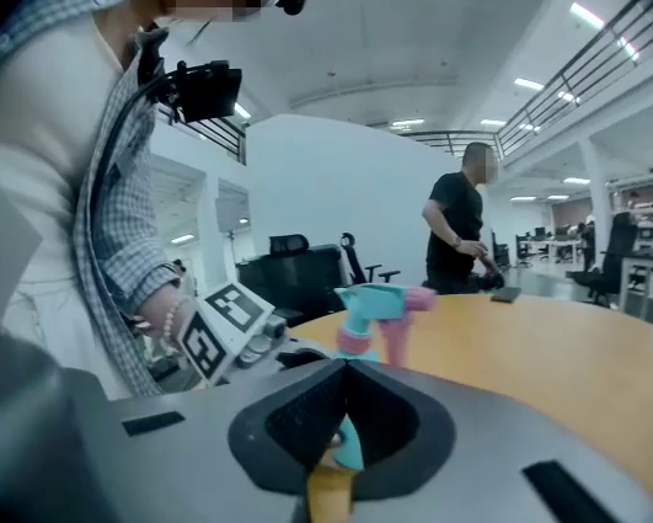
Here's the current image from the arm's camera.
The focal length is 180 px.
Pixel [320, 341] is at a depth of 17.3 in.
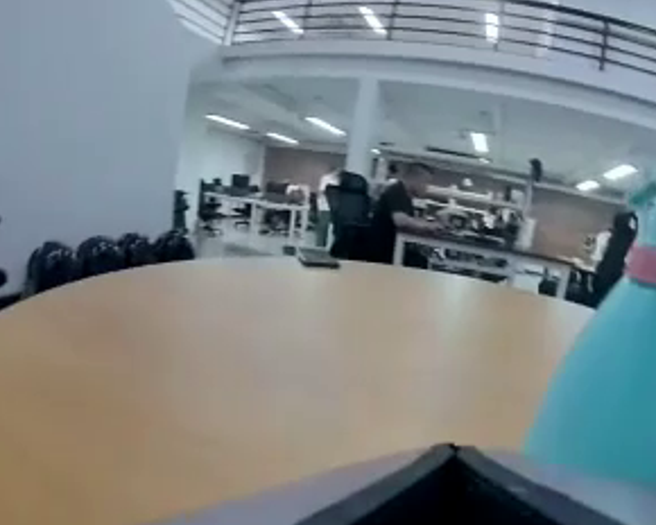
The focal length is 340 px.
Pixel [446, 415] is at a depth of 8.6 in.
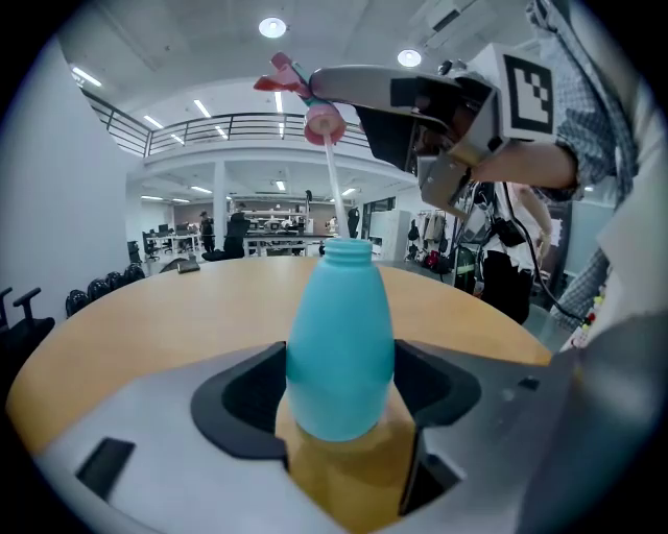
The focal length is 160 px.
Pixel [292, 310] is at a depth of 10.6 in.
